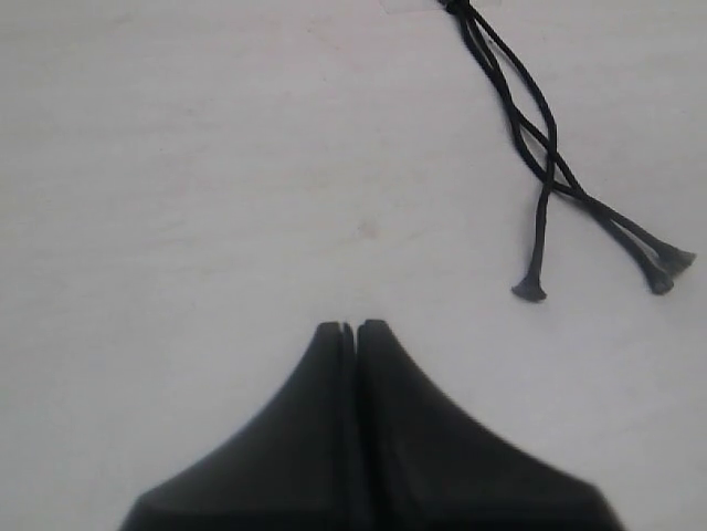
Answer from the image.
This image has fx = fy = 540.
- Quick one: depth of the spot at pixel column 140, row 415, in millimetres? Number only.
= 312
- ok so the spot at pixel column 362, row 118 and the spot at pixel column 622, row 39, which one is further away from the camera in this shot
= spot at pixel column 622, row 39
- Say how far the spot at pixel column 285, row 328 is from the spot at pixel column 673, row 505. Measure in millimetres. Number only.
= 258
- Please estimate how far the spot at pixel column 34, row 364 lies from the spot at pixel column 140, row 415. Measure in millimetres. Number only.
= 70
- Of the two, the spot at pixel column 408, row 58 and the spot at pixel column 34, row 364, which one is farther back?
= spot at pixel column 408, row 58
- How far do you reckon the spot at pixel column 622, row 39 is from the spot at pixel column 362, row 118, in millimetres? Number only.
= 329
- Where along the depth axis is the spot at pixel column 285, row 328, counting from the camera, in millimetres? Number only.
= 354
